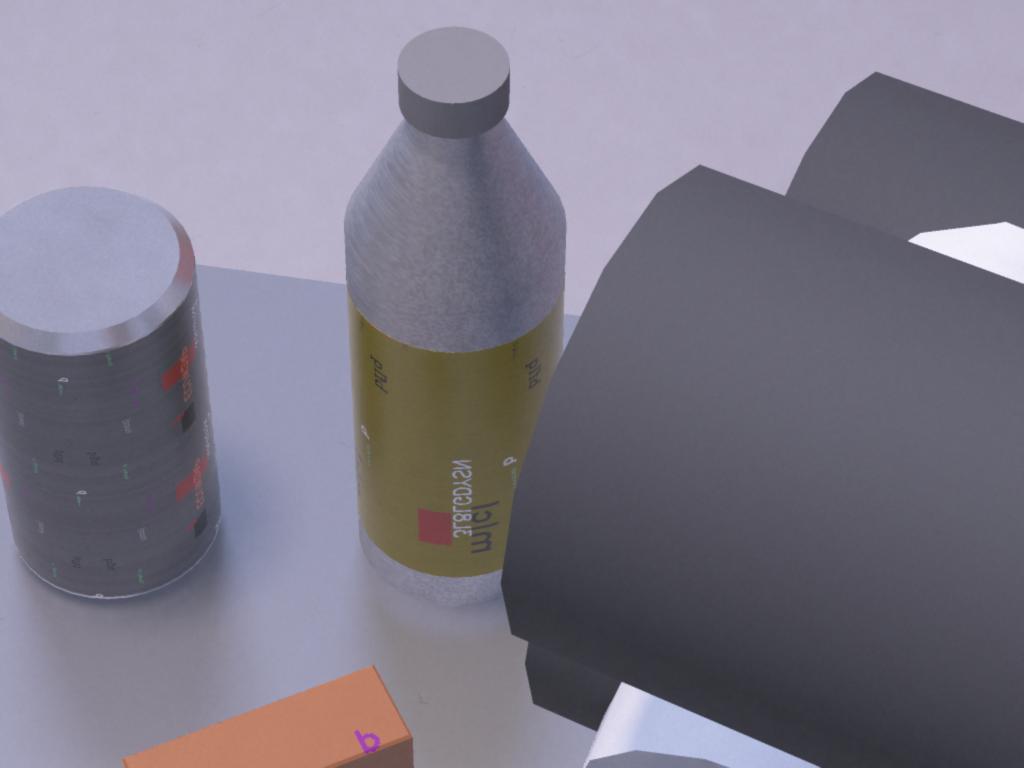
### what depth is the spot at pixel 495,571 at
89.5cm

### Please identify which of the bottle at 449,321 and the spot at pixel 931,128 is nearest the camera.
the spot at pixel 931,128

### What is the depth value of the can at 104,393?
82.9cm

